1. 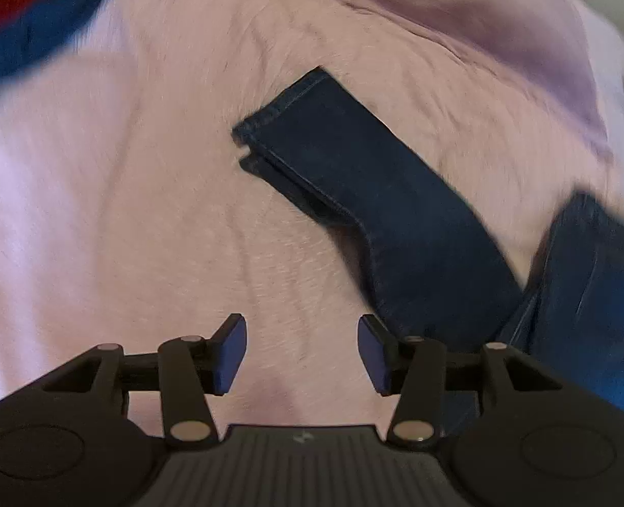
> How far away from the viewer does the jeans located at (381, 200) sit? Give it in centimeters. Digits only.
36.2
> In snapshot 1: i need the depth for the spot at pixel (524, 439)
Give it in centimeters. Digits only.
5.5
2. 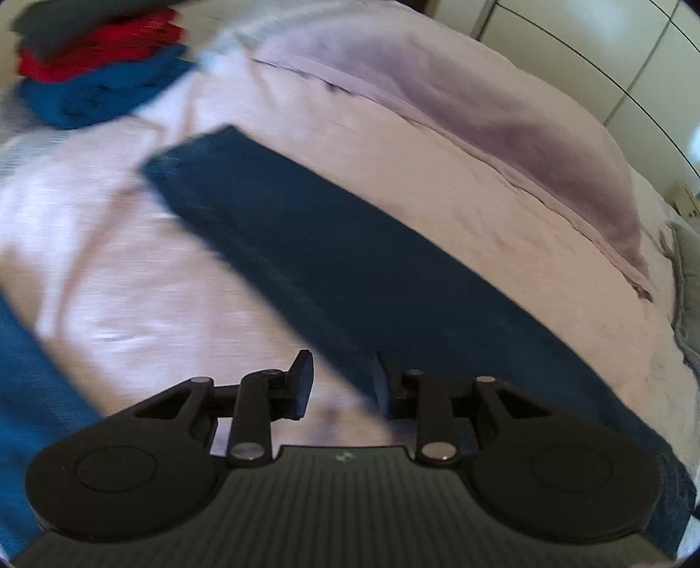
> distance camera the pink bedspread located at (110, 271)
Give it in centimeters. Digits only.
20.7
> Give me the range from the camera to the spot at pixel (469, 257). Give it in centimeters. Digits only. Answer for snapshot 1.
37.1
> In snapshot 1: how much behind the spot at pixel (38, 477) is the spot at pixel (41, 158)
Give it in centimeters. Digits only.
23.2
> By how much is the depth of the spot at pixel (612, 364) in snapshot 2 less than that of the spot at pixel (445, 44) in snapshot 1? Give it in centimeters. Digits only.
17.5
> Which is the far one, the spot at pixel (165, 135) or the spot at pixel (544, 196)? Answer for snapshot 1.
spot at pixel (544, 196)
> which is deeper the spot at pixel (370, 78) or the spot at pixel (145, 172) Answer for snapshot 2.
spot at pixel (370, 78)
